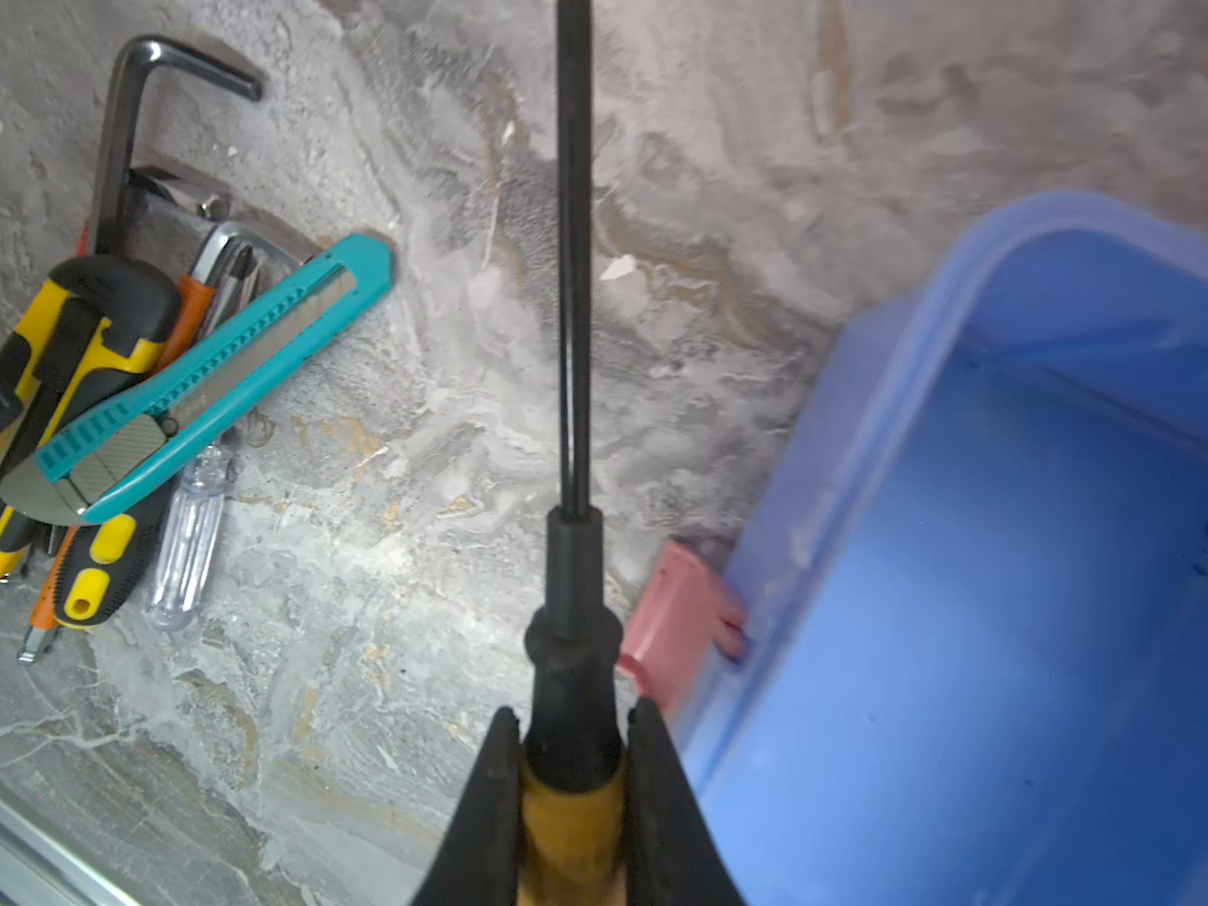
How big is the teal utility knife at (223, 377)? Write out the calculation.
Physical size: about 15.6 cm
Edges: (30, 516), (392, 257)
Size in pixels = sqrt((392 - 30)^2 + (516 - 257)^2) = 445 px
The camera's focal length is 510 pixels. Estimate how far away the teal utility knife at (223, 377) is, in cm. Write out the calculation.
Depth = focal length * physical size / size in pixels = 510 * 15.6 / 445 = 17.9 cm
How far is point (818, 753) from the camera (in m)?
0.19
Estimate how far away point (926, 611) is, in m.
0.18
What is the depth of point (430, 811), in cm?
21.1
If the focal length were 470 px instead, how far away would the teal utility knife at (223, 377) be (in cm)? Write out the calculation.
Depth = focal length * physical size / size in pixels = 470 * 15.6 / 445 = 16.5 cm
